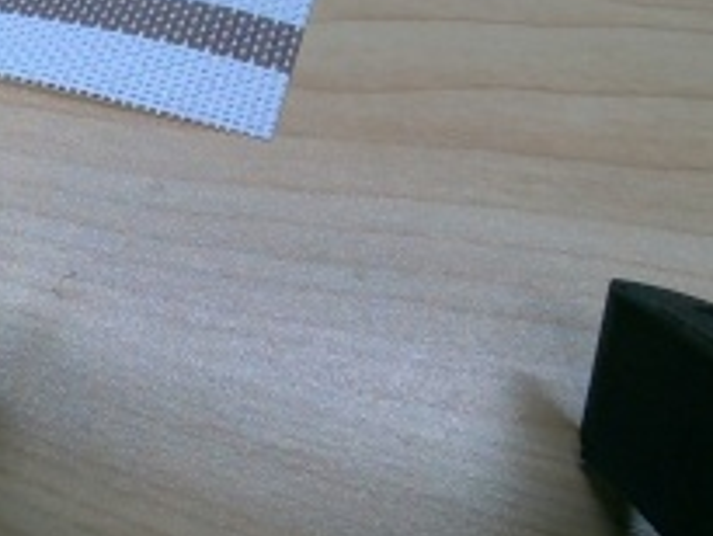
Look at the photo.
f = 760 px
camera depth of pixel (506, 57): 14 centimeters.
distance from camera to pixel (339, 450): 10 centimeters.
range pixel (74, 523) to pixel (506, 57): 11 centimeters.
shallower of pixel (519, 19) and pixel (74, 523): Pixel (74, 523).
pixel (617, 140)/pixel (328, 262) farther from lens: Pixel (617, 140).
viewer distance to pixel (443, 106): 13 centimeters.
